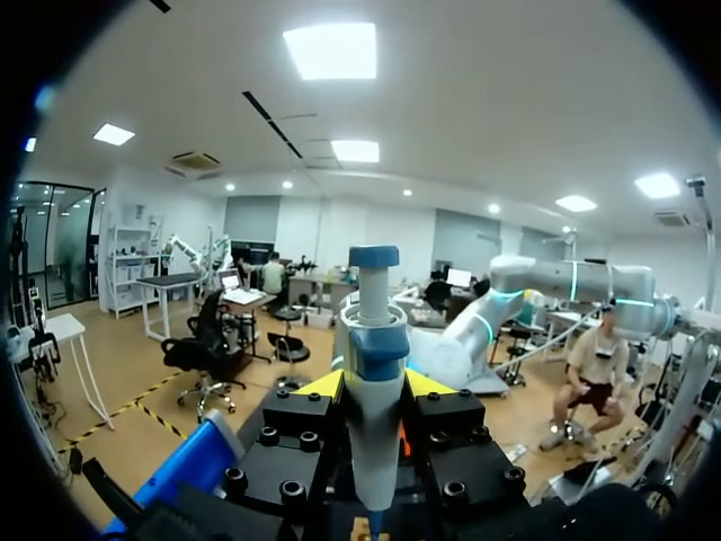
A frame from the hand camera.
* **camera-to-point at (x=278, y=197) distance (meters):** 4.87
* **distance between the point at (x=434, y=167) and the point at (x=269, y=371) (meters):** 3.39
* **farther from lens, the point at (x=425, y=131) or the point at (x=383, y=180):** point at (x=383, y=180)
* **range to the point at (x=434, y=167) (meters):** 3.15
